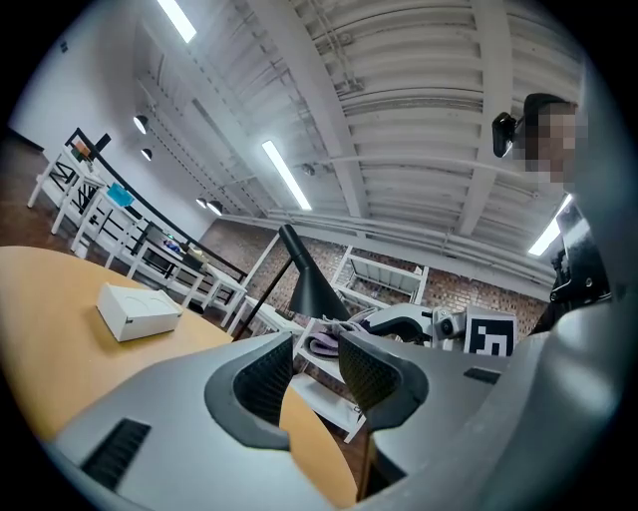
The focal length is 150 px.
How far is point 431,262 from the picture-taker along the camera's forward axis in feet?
6.362

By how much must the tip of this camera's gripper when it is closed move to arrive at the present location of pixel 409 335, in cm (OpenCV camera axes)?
(11.6, 5.9, 5.9)

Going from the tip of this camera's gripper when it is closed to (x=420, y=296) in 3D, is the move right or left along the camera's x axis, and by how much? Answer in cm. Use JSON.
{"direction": "right", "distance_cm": 100.8}

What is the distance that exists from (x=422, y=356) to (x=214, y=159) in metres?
4.742

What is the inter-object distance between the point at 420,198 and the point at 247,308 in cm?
362.8

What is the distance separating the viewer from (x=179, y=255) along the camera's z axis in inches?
53.78

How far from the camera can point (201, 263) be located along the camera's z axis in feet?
4.882

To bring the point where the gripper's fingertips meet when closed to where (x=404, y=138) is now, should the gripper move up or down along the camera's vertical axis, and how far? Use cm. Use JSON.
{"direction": "up", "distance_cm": 131.9}

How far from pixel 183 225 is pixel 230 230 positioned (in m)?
1.853

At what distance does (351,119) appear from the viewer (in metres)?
1.384

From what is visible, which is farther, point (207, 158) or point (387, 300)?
point (207, 158)

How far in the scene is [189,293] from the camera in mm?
1394

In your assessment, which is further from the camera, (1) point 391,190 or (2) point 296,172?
(2) point 296,172

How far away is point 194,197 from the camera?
4.490 metres

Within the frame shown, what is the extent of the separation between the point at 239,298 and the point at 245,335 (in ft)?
2.455

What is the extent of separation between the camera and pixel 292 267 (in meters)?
2.964

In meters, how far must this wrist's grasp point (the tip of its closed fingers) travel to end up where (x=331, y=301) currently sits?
0.173

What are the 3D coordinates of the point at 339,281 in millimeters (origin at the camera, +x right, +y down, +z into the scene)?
(360, 469, 2390)

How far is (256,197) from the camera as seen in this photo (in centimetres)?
355.0

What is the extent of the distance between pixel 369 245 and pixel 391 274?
957mm

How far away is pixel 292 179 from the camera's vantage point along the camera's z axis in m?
1.904

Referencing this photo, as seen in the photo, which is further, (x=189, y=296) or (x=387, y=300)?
(x=387, y=300)

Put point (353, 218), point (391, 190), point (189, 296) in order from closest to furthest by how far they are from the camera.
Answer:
point (189, 296) < point (391, 190) < point (353, 218)

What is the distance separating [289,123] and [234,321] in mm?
2874

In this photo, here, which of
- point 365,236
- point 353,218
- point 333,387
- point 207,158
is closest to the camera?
point 333,387

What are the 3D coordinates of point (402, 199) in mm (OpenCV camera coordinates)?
(1255, -796, 1980)

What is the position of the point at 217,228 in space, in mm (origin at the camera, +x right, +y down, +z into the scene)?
(-3924, -986, 5285)
